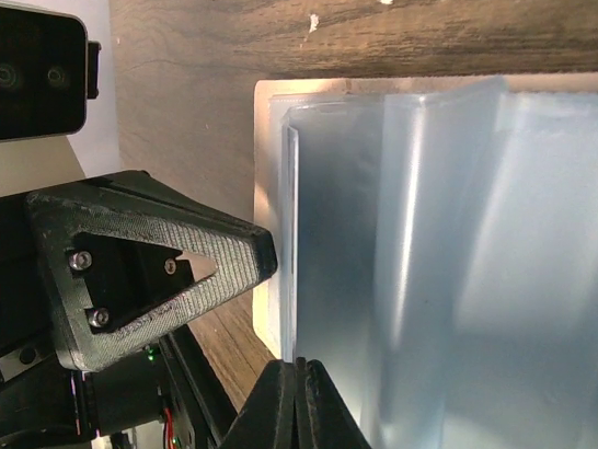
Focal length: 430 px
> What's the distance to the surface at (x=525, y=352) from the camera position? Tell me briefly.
7.7 centimetres, roughly.
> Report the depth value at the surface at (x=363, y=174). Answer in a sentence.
Its depth is about 11.1 centimetres.
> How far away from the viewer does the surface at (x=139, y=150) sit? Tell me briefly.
Roughly 41.1 centimetres from the viewpoint.
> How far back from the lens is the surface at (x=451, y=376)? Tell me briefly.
Around 9.3 centimetres.
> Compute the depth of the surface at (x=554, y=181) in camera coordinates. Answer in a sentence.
I'd say 6.9 centimetres.
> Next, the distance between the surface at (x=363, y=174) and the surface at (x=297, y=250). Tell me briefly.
roughly 3.9 centimetres
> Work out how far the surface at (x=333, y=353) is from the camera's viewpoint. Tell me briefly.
Close to 12.7 centimetres.
